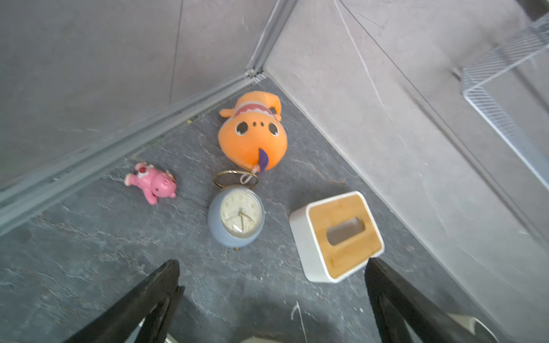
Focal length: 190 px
Please indicate whether the robot's gripper is to the left or right of the blue clock in the image. -> right
If the orange plush were picked up and set down at the pink toy, which way would it have moved across the image: left or right? -> left
The orange plush remains still. In the picture, must the blue clock travel down or up to get to it? -> up
gripper goes 0.1 metres forward, fingertips short of the orange plush? -> Yes
